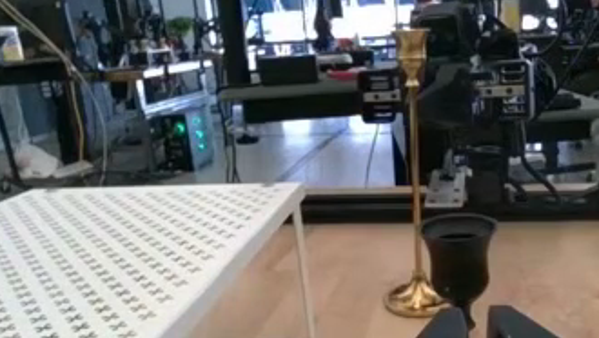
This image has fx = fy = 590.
**Question:** Does the camera see the point at (391, 89) at a greater distance than the point at (423, 188)? Reply YES or NO.
**Answer:** NO.

**Question:** Is distance camera to the point at (49, 71) smaller than 80 in? Reply YES or NO.
**Answer:** NO.

**Question:** Has the point at (507, 184) got more than 15 in of space between it and the camera? Reply YES or NO.
**Answer:** YES.

**Question:** How far away from the viewer does the point at (294, 80) sit?
**Answer:** Around 46.1 in.

**Question:** Which sits closer to the camera, the point at (443, 226) or the point at (487, 198), in this frame?
**Answer:** The point at (443, 226) is in front.

**Question:** For the log: distance between the point at (443, 226) and the point at (49, 71)?
**Answer:** The distance is about 146.0 in.

**Question:** Compute the norm of the vector from the point at (294, 80) to the point at (507, 184).
**Answer:** Close to 21.4 in.

